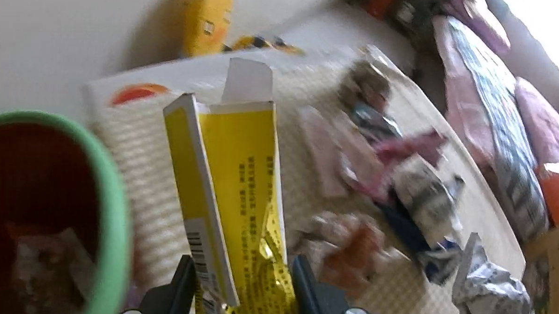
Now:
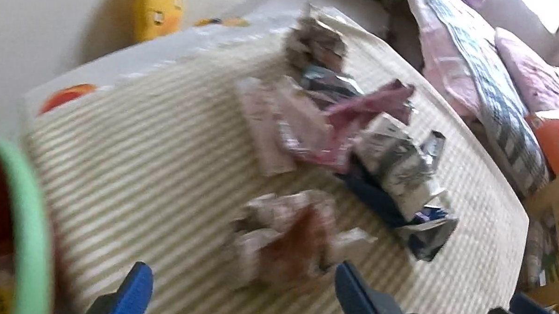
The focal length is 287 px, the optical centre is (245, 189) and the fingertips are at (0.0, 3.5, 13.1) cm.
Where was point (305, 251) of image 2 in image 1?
[357, 262]
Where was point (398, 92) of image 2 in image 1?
[433, 141]
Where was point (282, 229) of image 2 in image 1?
[339, 244]
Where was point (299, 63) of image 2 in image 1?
[349, 100]
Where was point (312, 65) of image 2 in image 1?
[361, 104]
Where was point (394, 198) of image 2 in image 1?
[421, 228]
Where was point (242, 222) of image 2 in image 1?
[306, 234]
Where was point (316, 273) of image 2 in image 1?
[365, 281]
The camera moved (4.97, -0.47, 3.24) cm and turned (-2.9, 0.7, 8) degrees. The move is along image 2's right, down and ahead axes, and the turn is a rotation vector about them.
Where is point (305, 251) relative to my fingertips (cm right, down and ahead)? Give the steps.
Match in image 1: (357, 262)
Lens distortion: too large to triangulate
Depth ≈ 16.2 cm
Right of the camera ≈ 3.5 cm
Down from the camera ≈ 3.6 cm
From the fingertips = (right, down, depth) − fingertips = (3.5, 3.6, 16.2) − (0.0, 3.5, 13.1) = (3.5, 0.1, 3.1) cm
Is that point where the fingertips would close? no
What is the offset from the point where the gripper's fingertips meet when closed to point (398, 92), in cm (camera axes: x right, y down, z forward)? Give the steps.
Match in image 1: (433, 141)
Lens distortion: too large to triangulate
Depth ≈ 21.5 cm
Right of the camera ≈ 13.4 cm
Down from the camera ≈ -8.5 cm
From the fingertips = (right, down, depth) − fingertips = (13.4, -8.5, 21.5) − (0.0, 3.5, 13.1) = (13.4, -12.0, 8.4) cm
Is that point where the fingertips would close? no
